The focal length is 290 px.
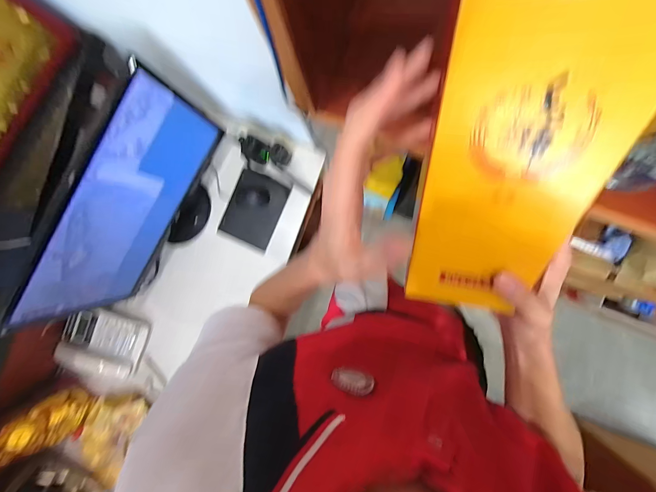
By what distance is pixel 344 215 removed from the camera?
0.661 ft

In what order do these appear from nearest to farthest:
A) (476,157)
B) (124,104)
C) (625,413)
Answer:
(476,157)
(124,104)
(625,413)

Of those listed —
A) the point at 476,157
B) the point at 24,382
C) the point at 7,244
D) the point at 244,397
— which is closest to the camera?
the point at 476,157

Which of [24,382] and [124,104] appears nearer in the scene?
[124,104]

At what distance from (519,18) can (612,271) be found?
37.52 inches

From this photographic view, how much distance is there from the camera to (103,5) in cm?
56.1

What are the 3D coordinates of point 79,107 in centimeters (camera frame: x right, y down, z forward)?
(-46.5, -25.9, 55.0)

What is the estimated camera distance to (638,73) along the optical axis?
0.434 ft

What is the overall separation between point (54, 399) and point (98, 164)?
25.99 inches

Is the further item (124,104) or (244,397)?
(124,104)

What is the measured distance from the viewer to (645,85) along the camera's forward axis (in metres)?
0.134

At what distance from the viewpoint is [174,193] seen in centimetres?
69.2

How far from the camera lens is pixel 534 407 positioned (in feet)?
1.122

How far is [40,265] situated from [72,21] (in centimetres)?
43.8

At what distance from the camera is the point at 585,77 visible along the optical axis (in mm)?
139

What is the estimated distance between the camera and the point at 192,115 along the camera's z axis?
0.621 meters

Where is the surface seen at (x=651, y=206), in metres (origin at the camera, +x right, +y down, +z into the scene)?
(0.545, -0.067, 0.496)

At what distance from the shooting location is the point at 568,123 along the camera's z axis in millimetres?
153

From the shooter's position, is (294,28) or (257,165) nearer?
(294,28)

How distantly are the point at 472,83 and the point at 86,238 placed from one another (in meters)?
0.643

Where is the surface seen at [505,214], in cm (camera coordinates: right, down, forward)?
(11.9, -2.2, 19.8)

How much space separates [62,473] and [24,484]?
7.2cm

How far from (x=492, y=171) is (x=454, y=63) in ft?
0.222
